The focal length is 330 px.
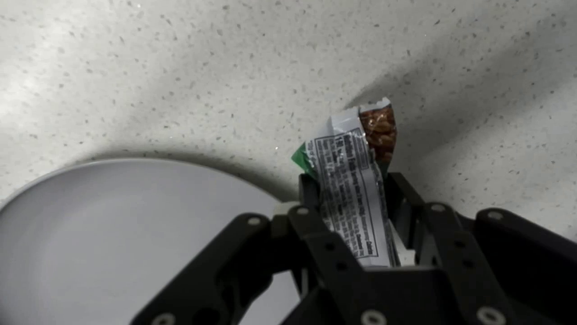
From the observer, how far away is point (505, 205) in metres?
0.25

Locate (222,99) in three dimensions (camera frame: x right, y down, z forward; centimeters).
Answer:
(-4.1, -3.6, 19.8)

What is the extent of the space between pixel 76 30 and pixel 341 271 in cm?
18.5

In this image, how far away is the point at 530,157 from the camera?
0.753 feet

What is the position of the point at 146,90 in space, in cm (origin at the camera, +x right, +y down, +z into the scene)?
(-8.5, -4.0, 19.3)

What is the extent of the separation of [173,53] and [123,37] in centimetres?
2.7

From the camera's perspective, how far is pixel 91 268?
0.25 meters

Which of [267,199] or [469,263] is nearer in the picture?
[469,263]

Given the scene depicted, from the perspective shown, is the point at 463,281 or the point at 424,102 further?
the point at 424,102

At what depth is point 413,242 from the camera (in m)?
0.14

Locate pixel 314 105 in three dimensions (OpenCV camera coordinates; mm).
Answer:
(14, -33, 203)

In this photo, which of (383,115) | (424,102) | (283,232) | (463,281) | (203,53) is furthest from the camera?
(424,102)

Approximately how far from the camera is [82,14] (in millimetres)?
173

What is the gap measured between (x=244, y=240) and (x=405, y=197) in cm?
7.1

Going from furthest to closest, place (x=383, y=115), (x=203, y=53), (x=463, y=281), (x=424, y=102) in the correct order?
(x=424, y=102) > (x=203, y=53) > (x=383, y=115) > (x=463, y=281)

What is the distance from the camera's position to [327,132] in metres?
0.16

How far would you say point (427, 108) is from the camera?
209mm

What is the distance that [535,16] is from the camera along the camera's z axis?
0.614ft

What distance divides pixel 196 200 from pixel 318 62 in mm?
121

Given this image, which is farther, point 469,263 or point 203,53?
point 203,53

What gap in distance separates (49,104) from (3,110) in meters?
0.03

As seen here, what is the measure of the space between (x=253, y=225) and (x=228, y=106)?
10.4cm

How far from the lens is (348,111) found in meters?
0.16
